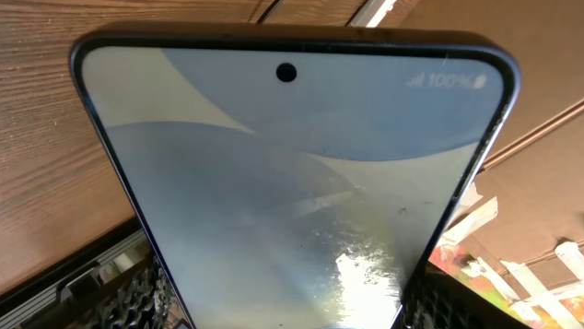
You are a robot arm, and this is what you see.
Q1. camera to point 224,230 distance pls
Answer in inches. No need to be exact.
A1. Around 3 inches

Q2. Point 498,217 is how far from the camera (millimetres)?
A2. Around 877 millimetres

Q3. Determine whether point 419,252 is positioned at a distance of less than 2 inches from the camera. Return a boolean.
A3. False

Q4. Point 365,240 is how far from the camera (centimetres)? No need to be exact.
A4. Around 8 centimetres

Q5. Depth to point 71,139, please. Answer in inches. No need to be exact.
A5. Around 8 inches

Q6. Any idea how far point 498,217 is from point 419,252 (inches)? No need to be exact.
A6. Around 39 inches

